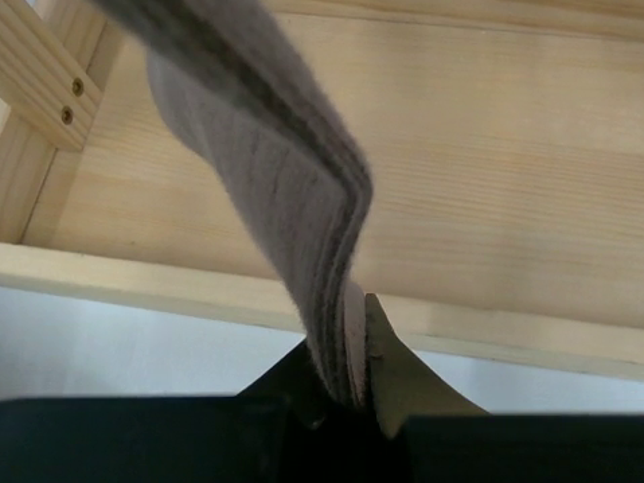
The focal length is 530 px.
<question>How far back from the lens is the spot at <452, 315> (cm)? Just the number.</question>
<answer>24.3</answer>
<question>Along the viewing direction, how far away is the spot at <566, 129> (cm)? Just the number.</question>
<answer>31.9</answer>
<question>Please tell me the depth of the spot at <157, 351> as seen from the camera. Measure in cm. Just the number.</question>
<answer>30.5</answer>
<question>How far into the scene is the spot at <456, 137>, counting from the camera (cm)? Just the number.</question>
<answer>32.6</answer>
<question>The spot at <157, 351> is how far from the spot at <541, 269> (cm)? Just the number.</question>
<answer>22.4</answer>
